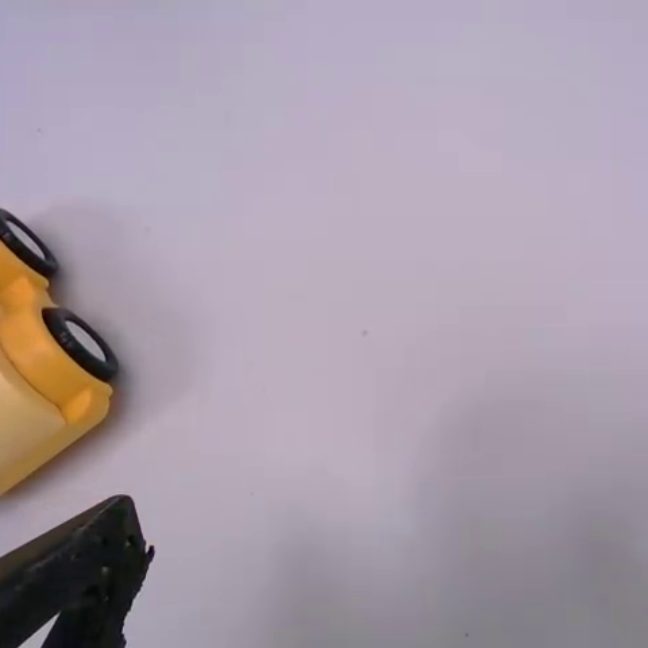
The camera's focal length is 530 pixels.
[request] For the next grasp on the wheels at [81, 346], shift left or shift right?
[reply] That's left.
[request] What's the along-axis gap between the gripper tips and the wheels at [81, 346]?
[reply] The wheels at [81, 346]: 6.6 centimetres.
